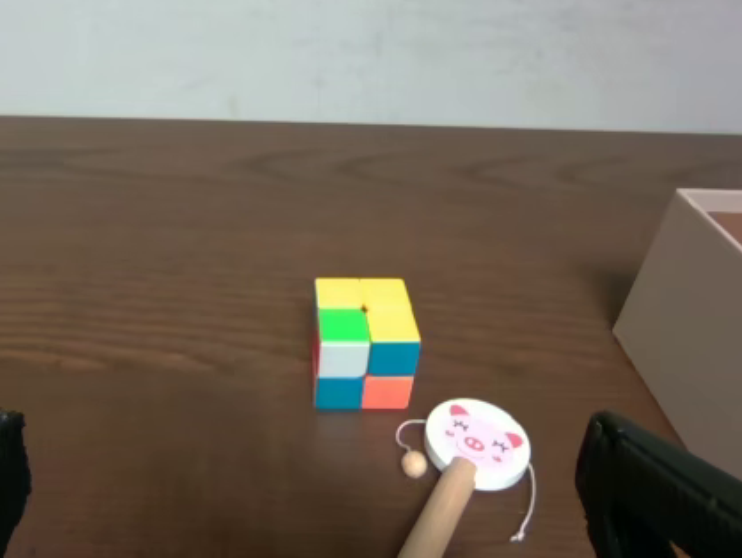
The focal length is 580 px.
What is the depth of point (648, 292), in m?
0.323
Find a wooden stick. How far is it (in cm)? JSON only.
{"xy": [435, 525], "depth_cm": 24.2}
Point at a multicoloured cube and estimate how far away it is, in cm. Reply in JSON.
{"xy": [368, 343], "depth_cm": 27.9}
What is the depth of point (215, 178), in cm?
51.3
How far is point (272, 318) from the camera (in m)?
0.364
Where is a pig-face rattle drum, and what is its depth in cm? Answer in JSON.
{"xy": [478, 445], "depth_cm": 27.7}
